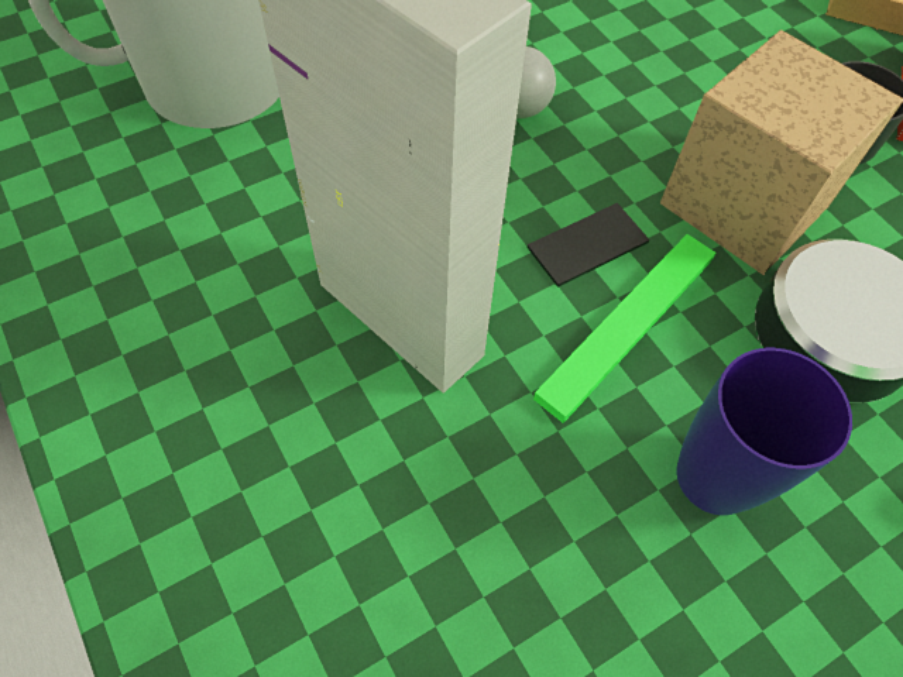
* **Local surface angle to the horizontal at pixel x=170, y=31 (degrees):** 89
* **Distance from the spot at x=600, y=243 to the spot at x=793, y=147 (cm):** 11.3
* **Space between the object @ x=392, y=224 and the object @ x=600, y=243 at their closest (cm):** 6.1
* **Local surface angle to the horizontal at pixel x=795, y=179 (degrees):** 90
